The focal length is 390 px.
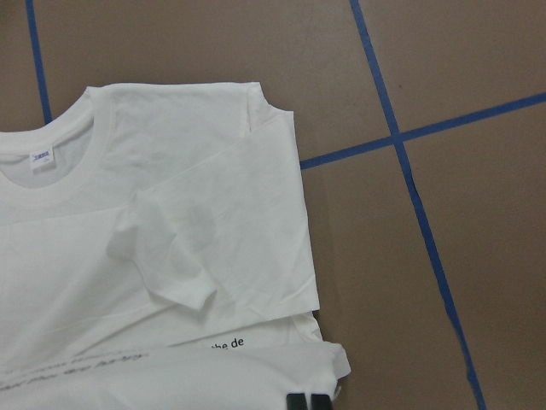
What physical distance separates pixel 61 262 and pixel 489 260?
1.545ft

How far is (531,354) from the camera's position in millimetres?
392

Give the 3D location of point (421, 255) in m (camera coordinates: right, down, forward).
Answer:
(0.155, 0.055, 0.418)

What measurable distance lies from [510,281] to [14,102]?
61.5 cm

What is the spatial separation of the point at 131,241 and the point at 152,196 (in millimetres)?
55

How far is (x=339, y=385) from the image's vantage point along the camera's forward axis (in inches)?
15.98

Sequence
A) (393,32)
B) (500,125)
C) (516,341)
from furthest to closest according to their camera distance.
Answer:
1. (393,32)
2. (500,125)
3. (516,341)

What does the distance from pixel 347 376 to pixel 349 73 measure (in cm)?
33.2

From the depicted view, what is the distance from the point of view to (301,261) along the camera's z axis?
420mm

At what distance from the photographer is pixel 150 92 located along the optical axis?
0.48 metres

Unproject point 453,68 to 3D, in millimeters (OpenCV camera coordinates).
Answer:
(202, -152, 444)

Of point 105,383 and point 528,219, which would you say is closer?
point 105,383

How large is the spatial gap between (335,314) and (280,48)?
31.2cm

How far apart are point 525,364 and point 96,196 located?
19.47 inches

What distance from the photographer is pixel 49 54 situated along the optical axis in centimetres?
50.2

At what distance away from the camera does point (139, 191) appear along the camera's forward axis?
0.46 meters

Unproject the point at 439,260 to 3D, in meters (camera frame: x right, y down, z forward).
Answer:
(0.174, 0.060, 0.415)

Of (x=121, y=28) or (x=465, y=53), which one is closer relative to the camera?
(x=465, y=53)

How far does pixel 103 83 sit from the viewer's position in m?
0.49

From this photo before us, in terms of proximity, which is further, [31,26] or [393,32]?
[31,26]

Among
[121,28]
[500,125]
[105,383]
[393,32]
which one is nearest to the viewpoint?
[105,383]

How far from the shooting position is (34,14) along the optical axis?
0.51 m

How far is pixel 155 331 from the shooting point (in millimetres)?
433
